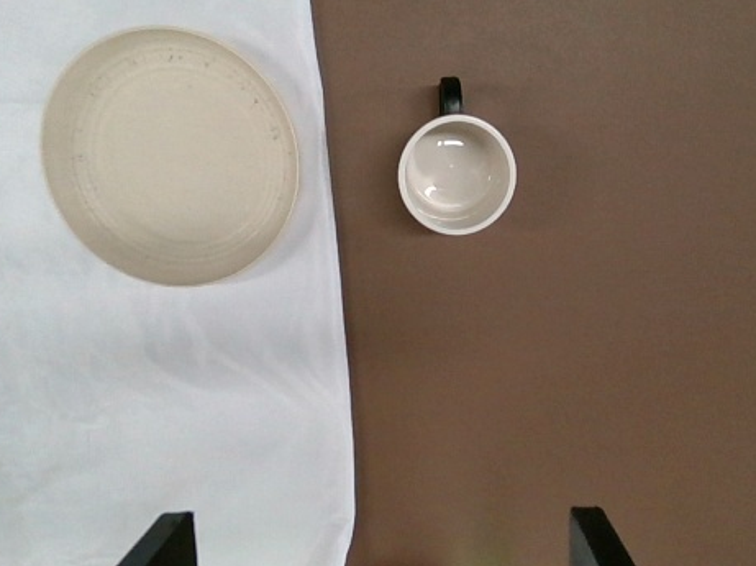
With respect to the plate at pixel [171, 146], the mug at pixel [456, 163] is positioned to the right in the frame.
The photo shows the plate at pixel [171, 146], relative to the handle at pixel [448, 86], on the left.
